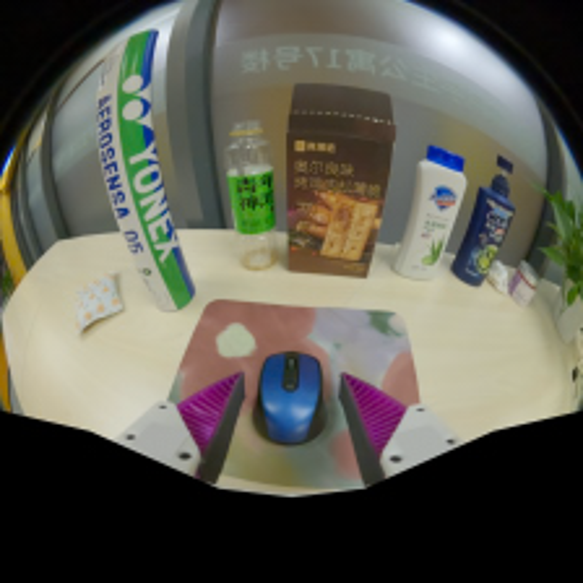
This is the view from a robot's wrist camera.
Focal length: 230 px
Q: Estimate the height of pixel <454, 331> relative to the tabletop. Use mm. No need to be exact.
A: 0
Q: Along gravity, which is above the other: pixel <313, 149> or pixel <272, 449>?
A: pixel <313, 149>
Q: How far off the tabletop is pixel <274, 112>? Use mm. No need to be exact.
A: 229
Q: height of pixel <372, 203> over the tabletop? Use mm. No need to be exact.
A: 117
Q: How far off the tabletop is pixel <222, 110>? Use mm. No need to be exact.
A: 250
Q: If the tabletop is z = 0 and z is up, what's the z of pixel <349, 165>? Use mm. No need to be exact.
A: 162
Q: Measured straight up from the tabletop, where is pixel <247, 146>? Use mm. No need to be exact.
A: 180
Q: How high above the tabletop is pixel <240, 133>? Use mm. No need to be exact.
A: 199
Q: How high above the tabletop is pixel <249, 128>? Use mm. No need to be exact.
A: 203
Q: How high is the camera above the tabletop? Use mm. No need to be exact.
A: 212
